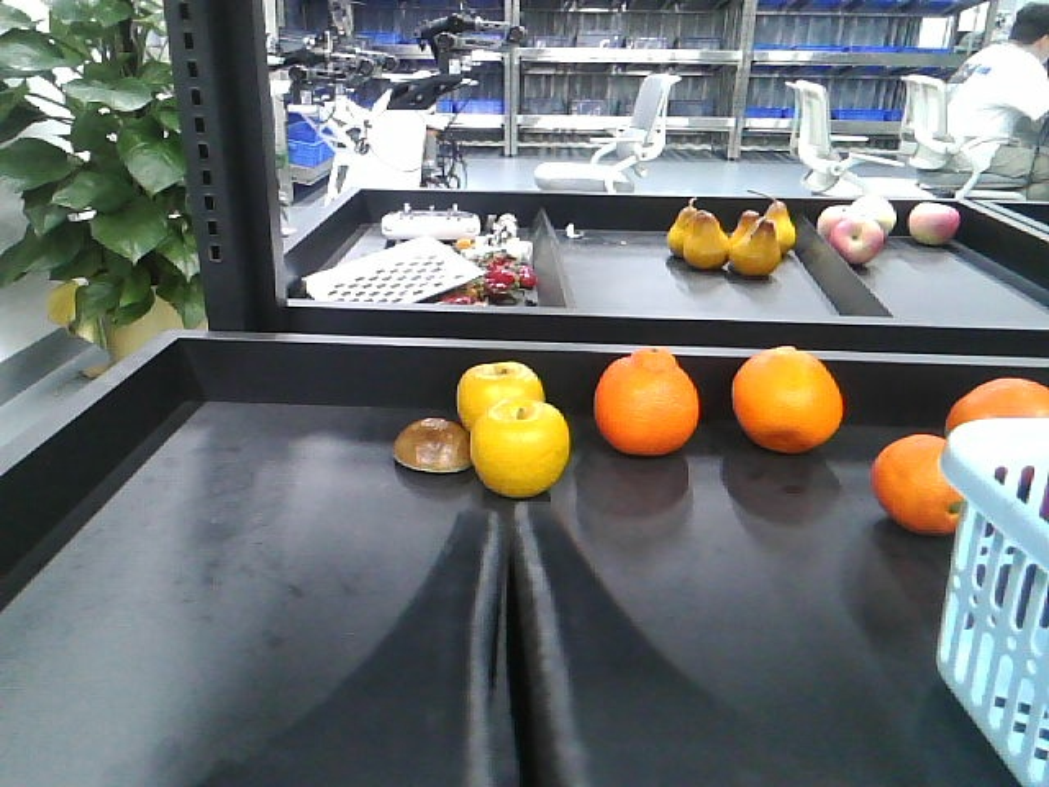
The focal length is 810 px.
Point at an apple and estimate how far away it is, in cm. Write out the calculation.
Location: (935, 222)
Edge pixels: (934, 204), (934, 245)
Apparent size = 245 - 204 = 41 px
Real size ~ 7.4 cm
Depth = focal length * real size / apparent size = 810 * 7.4 / 41 = 146.2 cm
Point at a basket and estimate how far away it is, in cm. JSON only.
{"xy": [992, 651], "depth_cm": 43.2}
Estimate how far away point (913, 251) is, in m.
1.472
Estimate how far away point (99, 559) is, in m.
0.613
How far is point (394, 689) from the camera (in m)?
0.072
